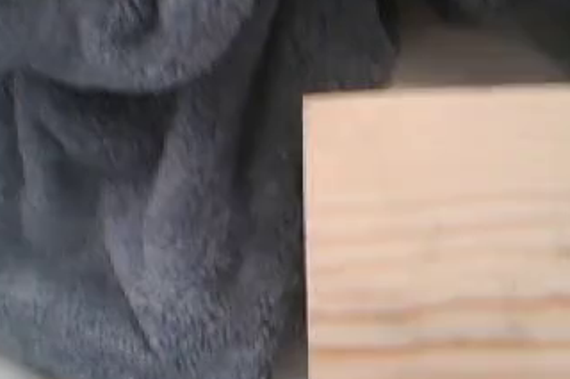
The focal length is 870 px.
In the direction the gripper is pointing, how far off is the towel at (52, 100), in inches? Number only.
5.5

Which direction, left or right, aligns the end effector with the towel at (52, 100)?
left

